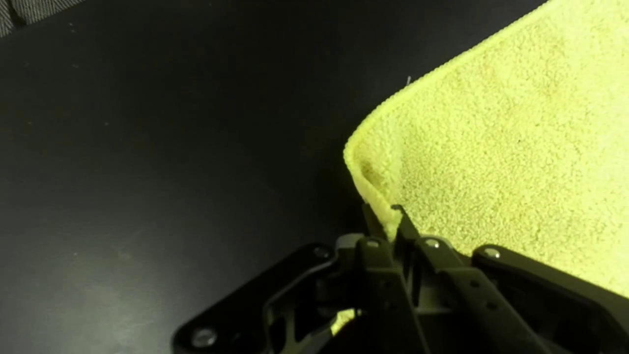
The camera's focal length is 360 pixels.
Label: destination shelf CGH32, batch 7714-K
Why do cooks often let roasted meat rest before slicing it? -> Resting helps the meat hold on to more of its juices when it is cut.
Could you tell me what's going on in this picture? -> A black gripper reaches in from the bottom of the view and meets the edge of a fuzzy yellow cloth. The cloth lies on a dark, smooth surface with a few small specks on it, and a bit of grey textured material shows in the top left corner.
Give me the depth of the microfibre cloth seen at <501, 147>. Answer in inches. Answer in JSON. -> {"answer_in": 7.0}
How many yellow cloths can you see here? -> There is one yellow cloth.
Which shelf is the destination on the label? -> Shelf CGH32
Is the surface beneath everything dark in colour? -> Yes, the surface is dark.
